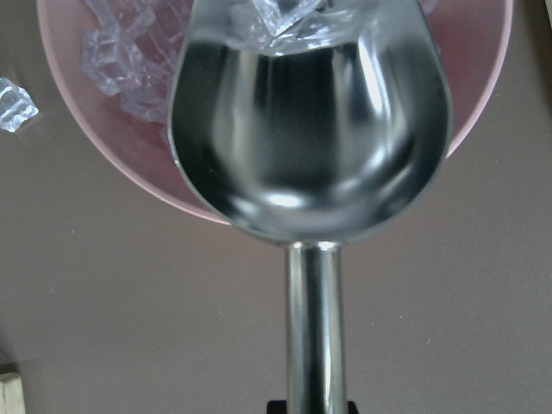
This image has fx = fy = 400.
Seen from the camera, point [235, 154] lies at a depth of 160 mm.
The estimated depth of point [336, 378] from the camera is 103 mm.
The 3D distance between point [521, 102] and point [378, 293] comes to 161 mm.
The picture puts point [92, 269] at a depth of 250 mm.
As far as I can tell, point [521, 102] is 267 mm from the camera.
From the lens, point [378, 293] is about 254 mm away.
Point [509, 79] appears at a camera distance of 267 mm.
